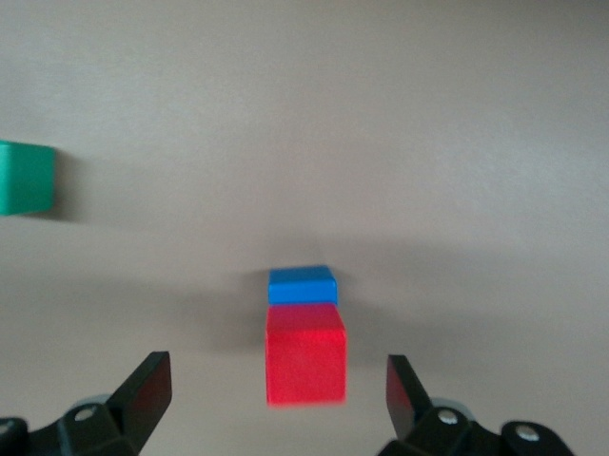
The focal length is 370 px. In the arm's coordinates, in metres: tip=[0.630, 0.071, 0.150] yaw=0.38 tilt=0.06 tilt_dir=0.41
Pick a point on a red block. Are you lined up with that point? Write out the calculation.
Red block: pixel (305, 332)
Where the gripper would land: (281, 297)
Gap right in the image ≈ 0.014 m
Gap up in the image ≈ -0.007 m
Image right, in the arm's axes = (cos(yaw), sin(yaw)) = (cos(0.38), sin(0.38)) = (0.929, 0.371)
Image up, in the arm's axes = (-sin(yaw), cos(yaw)) = (-0.371, 0.929)
Move = gap right × image right + gap up × image up = 0.014 × (0.929, 0.371) + (-0.007) × (-0.371, 0.929) = (0.016, -0.001) m
Target = tip + move = (0.630, 0.071) + (0.016, -0.001) = (0.646, 0.070) m
Distance to move = √(0.016² + (-0.001)²) = 0.016 m
Lined up (within 0.02 m)? 0.016 < 0.02, so yes
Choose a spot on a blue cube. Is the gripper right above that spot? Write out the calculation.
Blue cube: pixel (305, 284)
Where the gripper would land: (281, 297)
Gap right in the image ≈ 0.018 m
Gap up in the image ≈ 0.009 m
Image right, in the arm's axes = (cos(yaw), sin(yaw)) = (cos(0.38), sin(0.38)) = (0.929, 0.371)
Image up, in the arm's axes = (-sin(yaw), cos(yaw)) = (-0.371, 0.929)
Move = gap right × image right + gap up × image up = 0.018 × (0.929, 0.371) + 0.009 × (-0.371, 0.929) = (0.013, 0.015) m
Target = tip + move = (0.630, 0.071) + (0.013, 0.015) = (0.643, 0.086) m
Distance to move = √(0.013² + 0.015²) = 0.01985 m
Lined up (within 0.02 m)? 0.01985 < 0.02, so yes
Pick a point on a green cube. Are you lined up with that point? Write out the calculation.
Green cube: pixel (26, 163)
Where the gripper would land: (281, 297)
Gap right in the image ≈ -0.174 m
Gap up in the image ≈ 0.098 m
Image right, in the arm's axes = (cos(yaw), sin(yaw)) = (cos(0.38), sin(0.38)) = (0.929, 0.371)
Image up, in the arm's axes = (-sin(yaw), cos(yaw)) = (-0.371, 0.929)
Move = gap right × image right + gap up × image up = -0.174 × (0.929, 0.371) + 0.098 × (-0.371, 0.929) = (-0.198, 0.026) m
Target = tip + move = (0.630, 0.071) + (-0.198, 0.026) = (0.432, 0.097) m
Distance to move = √((-0.198)² + 0.026²) = 0.200 m
Lined up (within 0.02 m)? 0.200 ≥ 0.02, so no
